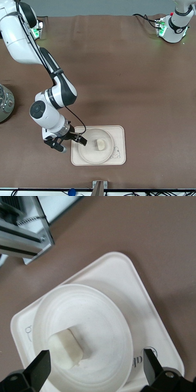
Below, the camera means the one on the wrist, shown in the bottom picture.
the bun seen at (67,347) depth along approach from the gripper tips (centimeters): 9.9
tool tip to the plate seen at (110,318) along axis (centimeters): 9.6
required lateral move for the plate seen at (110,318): right
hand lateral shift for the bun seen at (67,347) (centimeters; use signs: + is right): -5.5
